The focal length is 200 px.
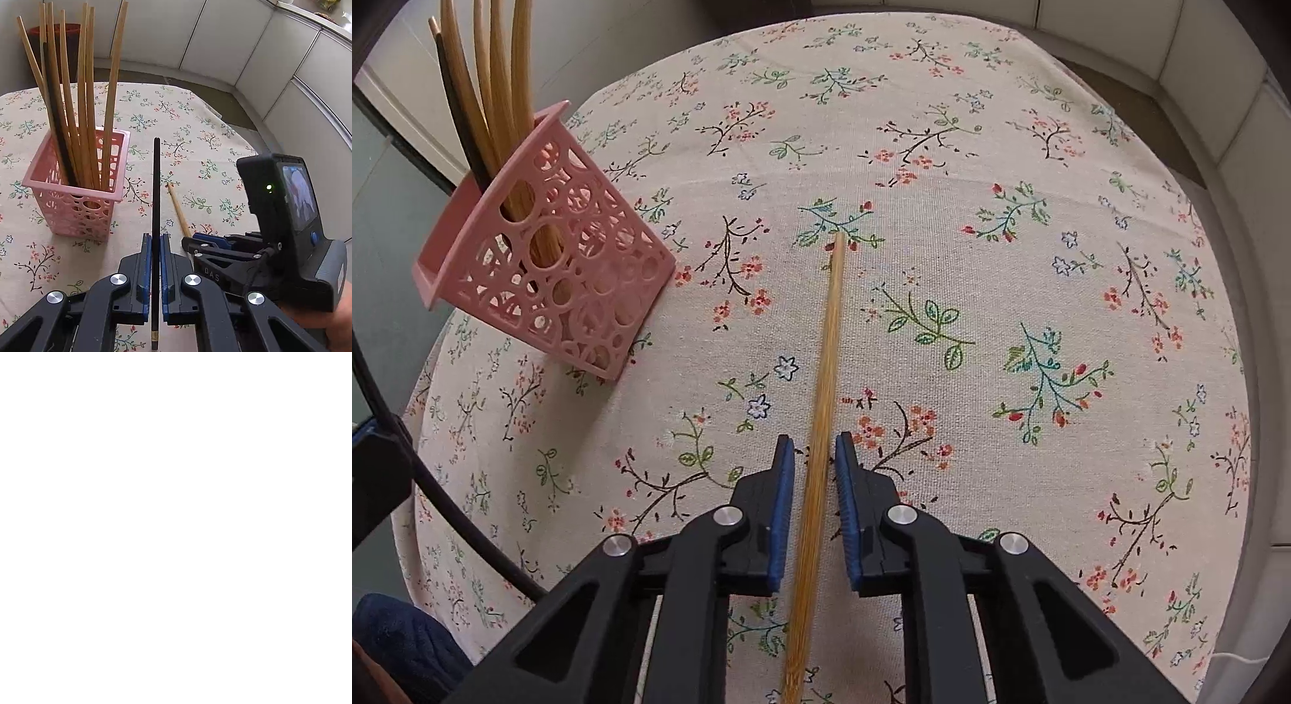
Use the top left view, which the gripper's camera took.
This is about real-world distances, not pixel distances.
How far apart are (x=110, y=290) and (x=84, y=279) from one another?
0.468 feet

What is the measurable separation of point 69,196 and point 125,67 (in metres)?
1.096

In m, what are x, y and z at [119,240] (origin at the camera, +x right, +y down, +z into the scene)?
(-0.064, 0.073, 0.218)

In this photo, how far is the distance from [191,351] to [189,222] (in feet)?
0.542

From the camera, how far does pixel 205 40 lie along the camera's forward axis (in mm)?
947

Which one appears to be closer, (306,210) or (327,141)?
(306,210)

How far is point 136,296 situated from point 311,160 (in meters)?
0.905

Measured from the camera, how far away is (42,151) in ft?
0.459

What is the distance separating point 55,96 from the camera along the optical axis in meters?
0.138

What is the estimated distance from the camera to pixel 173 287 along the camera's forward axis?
0.075 m

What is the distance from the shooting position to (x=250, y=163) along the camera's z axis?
12.8cm

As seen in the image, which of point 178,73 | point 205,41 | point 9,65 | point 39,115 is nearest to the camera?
point 39,115

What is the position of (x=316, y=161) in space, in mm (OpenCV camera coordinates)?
(593, -73, 707)

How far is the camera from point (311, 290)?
0.282 feet

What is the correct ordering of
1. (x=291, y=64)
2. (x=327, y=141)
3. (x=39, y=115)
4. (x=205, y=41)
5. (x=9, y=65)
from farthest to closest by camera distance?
(x=205, y=41) > (x=291, y=64) > (x=327, y=141) > (x=9, y=65) > (x=39, y=115)

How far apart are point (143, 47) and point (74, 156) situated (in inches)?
40.29

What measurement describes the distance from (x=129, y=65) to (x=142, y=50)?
4.84 inches

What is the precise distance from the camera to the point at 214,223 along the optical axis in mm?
276

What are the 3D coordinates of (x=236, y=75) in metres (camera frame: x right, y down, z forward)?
(0.398, -0.650, 1.168)

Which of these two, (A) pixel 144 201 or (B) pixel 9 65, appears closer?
(A) pixel 144 201

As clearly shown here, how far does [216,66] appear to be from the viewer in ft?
3.602

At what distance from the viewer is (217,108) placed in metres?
1.079

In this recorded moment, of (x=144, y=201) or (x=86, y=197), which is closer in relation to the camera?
(x=86, y=197)
